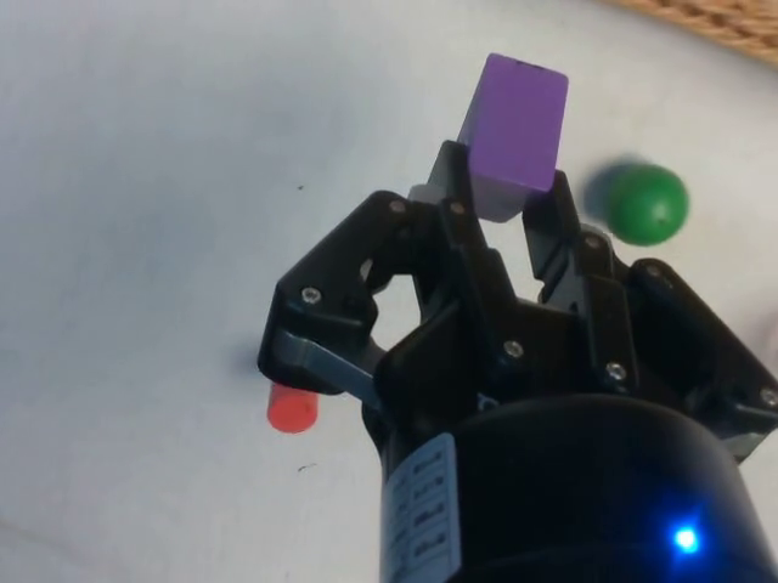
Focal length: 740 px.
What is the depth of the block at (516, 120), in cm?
21.7
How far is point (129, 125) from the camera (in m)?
0.377
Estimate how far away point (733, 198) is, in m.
0.415
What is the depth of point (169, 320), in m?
0.449
